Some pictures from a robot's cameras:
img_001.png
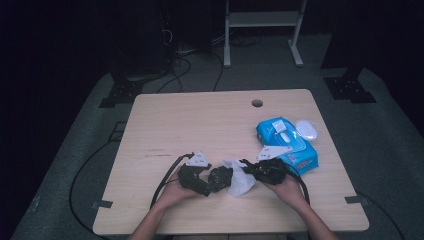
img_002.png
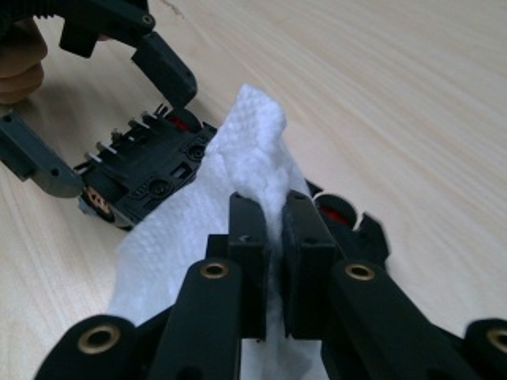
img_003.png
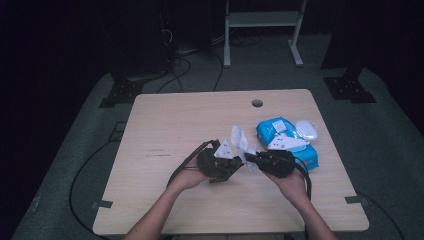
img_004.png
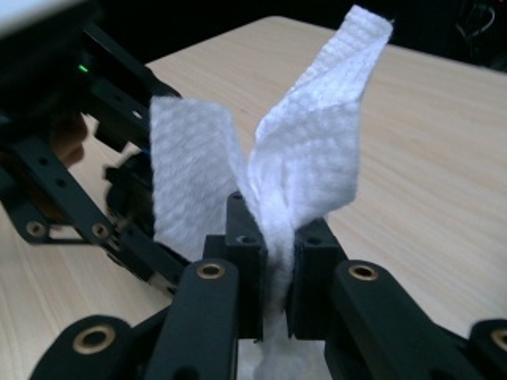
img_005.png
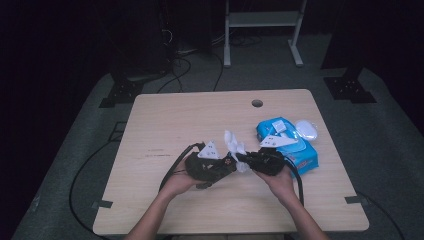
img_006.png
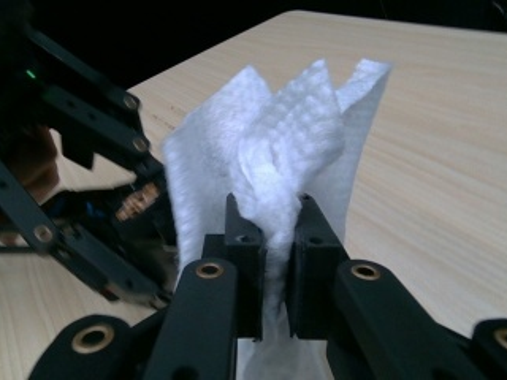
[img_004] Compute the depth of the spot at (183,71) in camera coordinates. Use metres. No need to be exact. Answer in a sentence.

The spot at (183,71) lies at roughly 0.50 m from the camera.

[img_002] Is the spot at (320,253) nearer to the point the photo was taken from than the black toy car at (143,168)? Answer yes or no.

yes

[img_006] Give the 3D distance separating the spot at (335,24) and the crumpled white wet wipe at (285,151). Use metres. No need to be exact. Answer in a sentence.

The actual distance between the spot at (335,24) and the crumpled white wet wipe at (285,151) is close to 0.49 m.

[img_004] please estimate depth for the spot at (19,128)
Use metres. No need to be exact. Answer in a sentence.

The spot at (19,128) has a depth from the camera of 0.12 m.

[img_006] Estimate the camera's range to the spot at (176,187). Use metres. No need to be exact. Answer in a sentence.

The distance from the camera to the spot at (176,187) is 0.11 m.

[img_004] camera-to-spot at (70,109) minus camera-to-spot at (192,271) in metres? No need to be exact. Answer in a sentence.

Taking the spot at (192,271) as the reference, the spot at (70,109) is farther away by 0.08 m.

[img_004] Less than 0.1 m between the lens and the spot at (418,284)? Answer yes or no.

no

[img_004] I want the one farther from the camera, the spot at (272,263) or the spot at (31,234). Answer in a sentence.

Comparing how far the spot at (272,263) and the spot at (31,234) are from the camera, the farther is the spot at (31,234).

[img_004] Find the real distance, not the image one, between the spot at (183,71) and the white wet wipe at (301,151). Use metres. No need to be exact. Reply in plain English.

Straight-line distance, the spot at (183,71) to the white wet wipe at (301,151): 0.46 m.

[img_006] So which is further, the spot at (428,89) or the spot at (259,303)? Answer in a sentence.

Of the spot at (428,89) and the spot at (259,303), the one with the larger depth is the spot at (428,89).

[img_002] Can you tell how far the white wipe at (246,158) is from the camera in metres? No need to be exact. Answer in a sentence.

The white wipe at (246,158) lies at roughly 0.11 m from the camera.

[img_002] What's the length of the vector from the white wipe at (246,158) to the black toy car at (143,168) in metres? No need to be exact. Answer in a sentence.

Between the white wipe at (246,158) and the black toy car at (143,168), the distance is 0.08 m.

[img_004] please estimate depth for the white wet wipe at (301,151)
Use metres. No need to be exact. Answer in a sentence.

Looking through the camera, the white wet wipe at (301,151) is about 0.09 m away.

